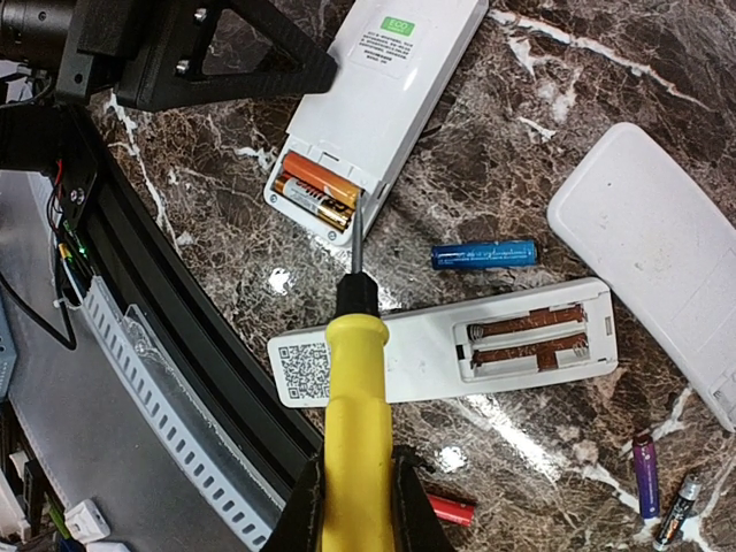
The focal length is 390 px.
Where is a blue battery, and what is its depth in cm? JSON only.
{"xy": [495, 253], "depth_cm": 14.6}
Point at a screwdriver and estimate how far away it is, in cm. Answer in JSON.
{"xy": [359, 439], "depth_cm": 8.7}
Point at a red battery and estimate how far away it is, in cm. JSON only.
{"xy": [455, 512], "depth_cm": 16.1}
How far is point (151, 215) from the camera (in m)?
0.24
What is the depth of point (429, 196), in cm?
16.4
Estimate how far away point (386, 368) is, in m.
0.16
